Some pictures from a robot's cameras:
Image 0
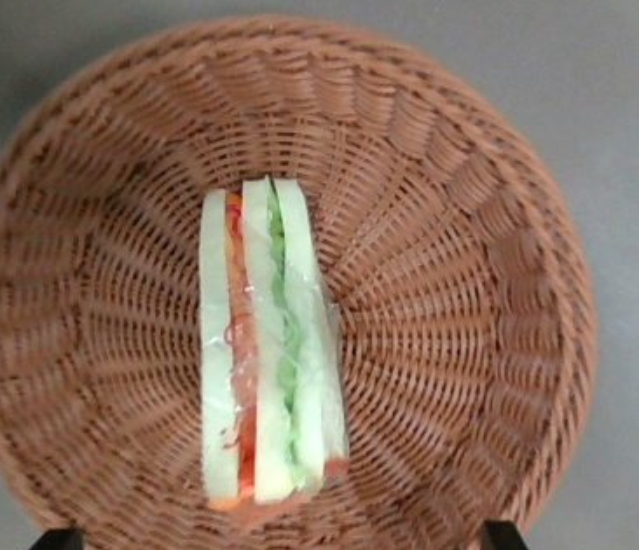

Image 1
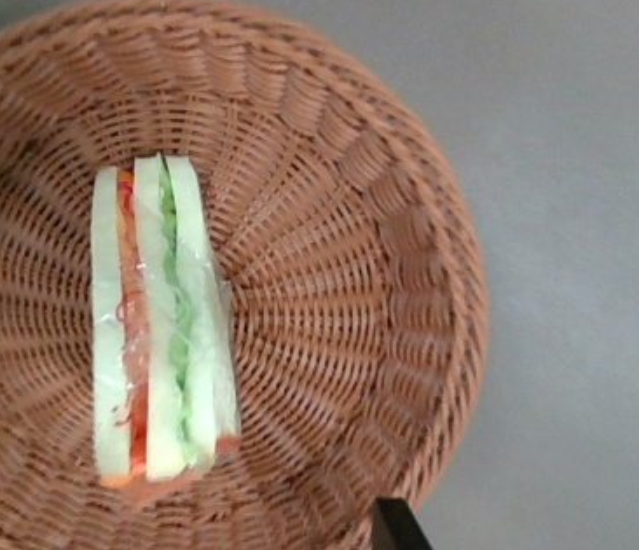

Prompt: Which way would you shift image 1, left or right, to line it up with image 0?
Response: right

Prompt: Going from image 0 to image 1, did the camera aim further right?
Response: yes

